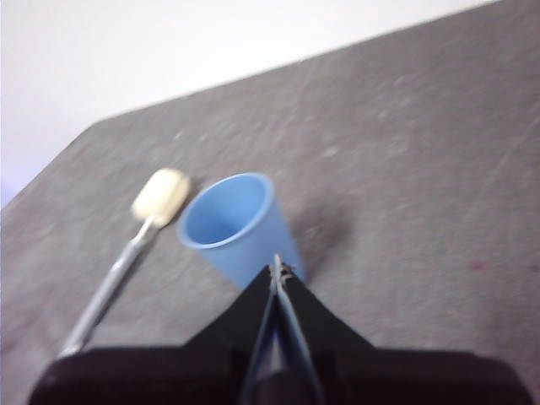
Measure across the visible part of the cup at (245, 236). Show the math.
Actual size ≈ 7.2 cm
Endpoints: (200, 253), (284, 222)
Size in pixels = sqrt((284 - 200)^2 + (253 - 222)^2) = 90 px
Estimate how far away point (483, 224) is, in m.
0.323
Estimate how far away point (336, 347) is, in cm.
7.1
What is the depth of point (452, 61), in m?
0.519
